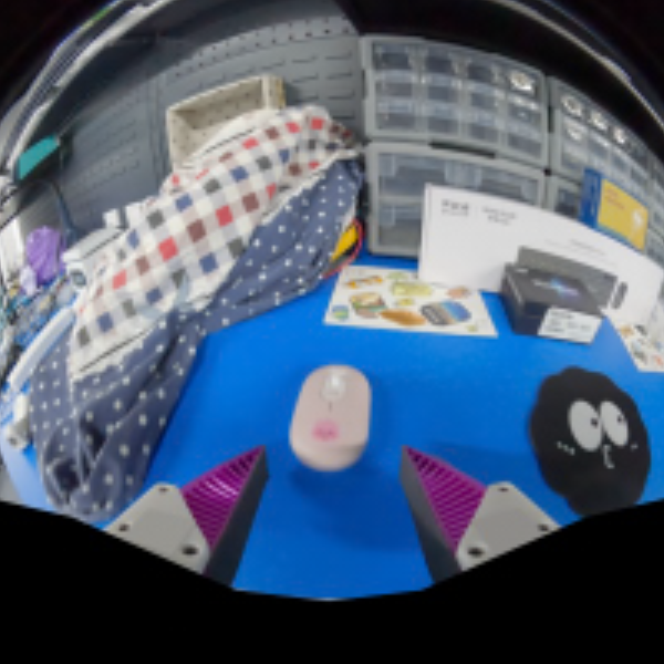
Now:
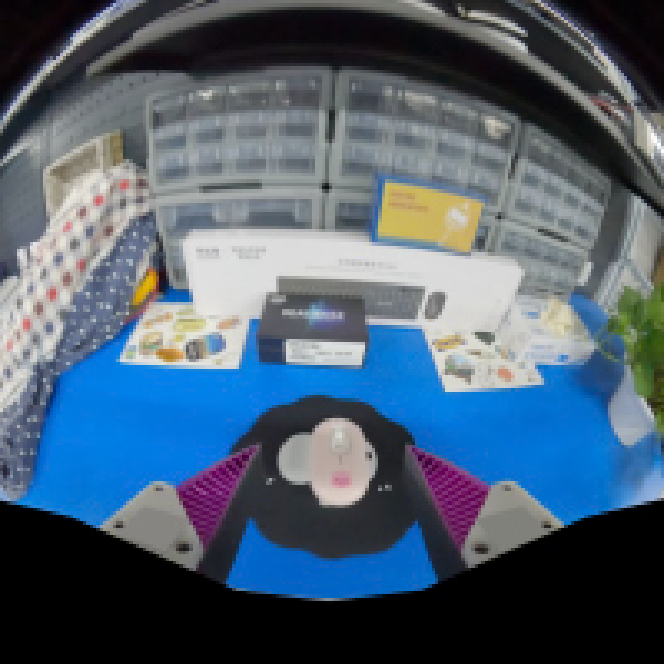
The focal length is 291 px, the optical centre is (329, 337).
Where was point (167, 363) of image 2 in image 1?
[405, 327]
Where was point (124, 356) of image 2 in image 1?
[331, 316]
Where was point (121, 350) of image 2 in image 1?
[324, 309]
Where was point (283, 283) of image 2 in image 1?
[524, 255]
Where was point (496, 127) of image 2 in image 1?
[638, 151]
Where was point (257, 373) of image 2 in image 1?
[517, 342]
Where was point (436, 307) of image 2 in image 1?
[620, 297]
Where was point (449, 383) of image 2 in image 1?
[638, 364]
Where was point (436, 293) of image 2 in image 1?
[622, 284]
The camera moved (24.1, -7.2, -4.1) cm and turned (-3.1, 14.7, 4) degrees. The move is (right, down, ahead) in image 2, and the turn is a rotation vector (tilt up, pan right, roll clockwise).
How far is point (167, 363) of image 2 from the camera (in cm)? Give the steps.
In image 1: (405, 327)
Lens distortion: too large to triangulate
Depth ≈ 38.3 cm
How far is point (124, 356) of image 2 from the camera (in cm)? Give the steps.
In image 1: (331, 316)
Lens distortion: too large to triangulate
Depth ≈ 38.2 cm
